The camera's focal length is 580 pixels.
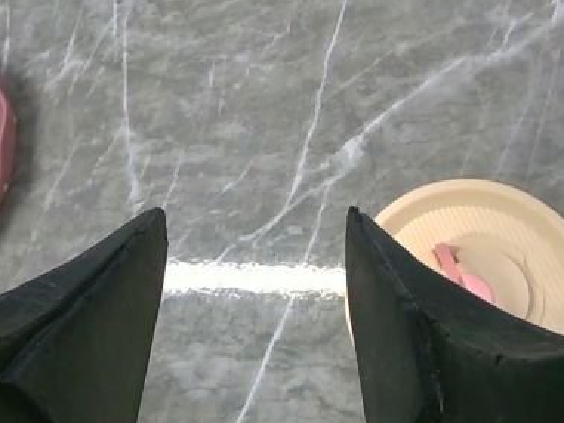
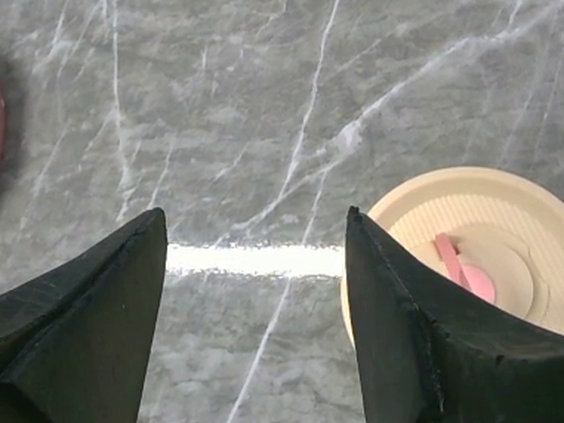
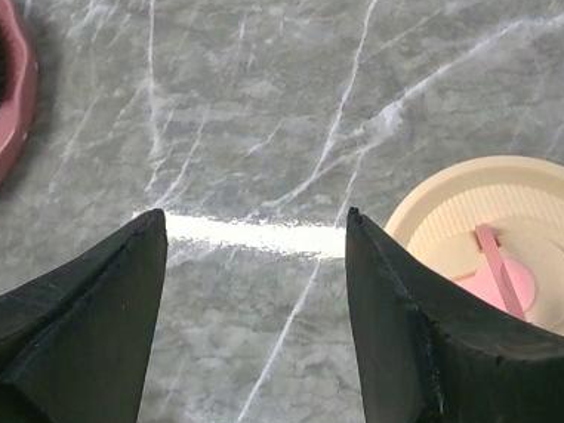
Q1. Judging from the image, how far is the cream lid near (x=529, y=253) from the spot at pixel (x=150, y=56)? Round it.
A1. about 25 centimeters

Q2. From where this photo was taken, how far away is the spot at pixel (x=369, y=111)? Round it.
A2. about 30 centimeters

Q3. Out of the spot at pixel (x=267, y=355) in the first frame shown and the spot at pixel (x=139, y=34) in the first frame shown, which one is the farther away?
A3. the spot at pixel (x=139, y=34) in the first frame shown

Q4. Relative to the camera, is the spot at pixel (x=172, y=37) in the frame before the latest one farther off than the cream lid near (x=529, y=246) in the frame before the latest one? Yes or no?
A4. yes

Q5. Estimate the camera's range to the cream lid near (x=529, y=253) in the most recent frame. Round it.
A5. about 25 centimeters

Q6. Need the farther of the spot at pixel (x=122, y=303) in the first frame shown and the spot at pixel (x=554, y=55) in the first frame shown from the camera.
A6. the spot at pixel (x=554, y=55) in the first frame shown

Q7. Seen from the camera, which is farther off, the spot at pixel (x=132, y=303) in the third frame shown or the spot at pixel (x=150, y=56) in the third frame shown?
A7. the spot at pixel (x=150, y=56) in the third frame shown

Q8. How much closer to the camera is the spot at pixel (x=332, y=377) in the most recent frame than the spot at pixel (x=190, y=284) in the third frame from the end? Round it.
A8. 5 centimeters

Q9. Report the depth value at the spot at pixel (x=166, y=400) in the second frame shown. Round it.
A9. about 33 centimeters

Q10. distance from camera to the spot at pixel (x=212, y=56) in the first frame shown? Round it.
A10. about 37 centimeters

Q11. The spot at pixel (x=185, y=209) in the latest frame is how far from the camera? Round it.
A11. about 34 centimeters

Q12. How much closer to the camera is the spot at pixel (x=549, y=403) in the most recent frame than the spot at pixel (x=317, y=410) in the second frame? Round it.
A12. 25 centimeters

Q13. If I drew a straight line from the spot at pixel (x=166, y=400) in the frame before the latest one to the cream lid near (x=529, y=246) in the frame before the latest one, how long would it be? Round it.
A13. about 20 centimeters

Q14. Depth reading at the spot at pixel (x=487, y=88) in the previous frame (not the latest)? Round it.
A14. about 29 centimeters

